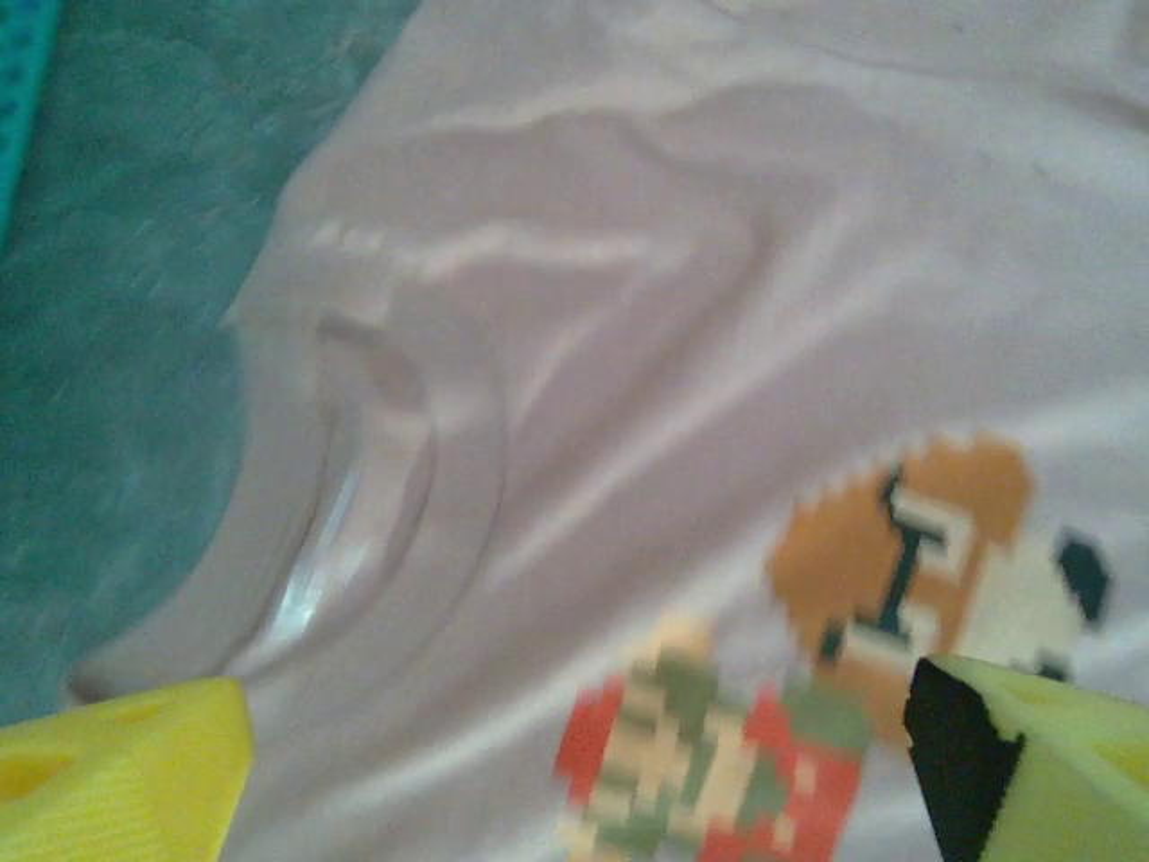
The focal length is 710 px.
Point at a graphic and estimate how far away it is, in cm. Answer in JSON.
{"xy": [911, 564], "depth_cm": 22.9}
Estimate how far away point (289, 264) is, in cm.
22.4
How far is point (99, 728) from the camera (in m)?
0.074
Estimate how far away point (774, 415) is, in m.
0.227
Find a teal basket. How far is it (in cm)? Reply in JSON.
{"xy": [38, 31], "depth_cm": 21.6}
